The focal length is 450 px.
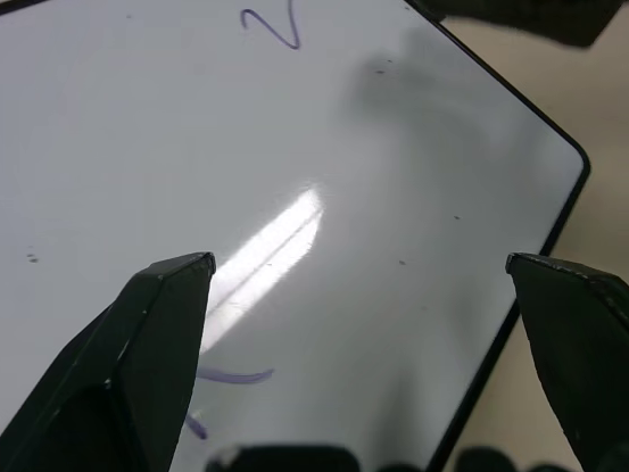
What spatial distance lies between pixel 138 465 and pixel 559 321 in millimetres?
76

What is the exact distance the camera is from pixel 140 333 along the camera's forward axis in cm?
6.6

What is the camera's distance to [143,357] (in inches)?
2.64

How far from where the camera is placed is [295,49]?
0.669 ft

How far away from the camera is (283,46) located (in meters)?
0.203

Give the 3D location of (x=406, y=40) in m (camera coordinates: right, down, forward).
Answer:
(0.046, -0.098, 0.220)

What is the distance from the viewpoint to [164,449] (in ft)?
0.239

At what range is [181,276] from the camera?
8.4cm

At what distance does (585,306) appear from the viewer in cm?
7.4

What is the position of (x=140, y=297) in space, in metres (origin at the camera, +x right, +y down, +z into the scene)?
(-0.028, 0.010, 0.073)

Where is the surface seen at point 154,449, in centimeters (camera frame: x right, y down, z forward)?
(-2.4, 3.3, 6.9)

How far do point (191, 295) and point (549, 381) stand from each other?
0.072 m

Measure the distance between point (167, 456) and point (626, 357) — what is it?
7.4cm

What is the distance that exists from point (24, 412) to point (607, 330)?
8.5cm

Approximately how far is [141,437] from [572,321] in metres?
0.073

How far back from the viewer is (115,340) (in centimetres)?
6.5

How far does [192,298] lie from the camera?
9.1 cm

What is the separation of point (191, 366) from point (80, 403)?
31 mm
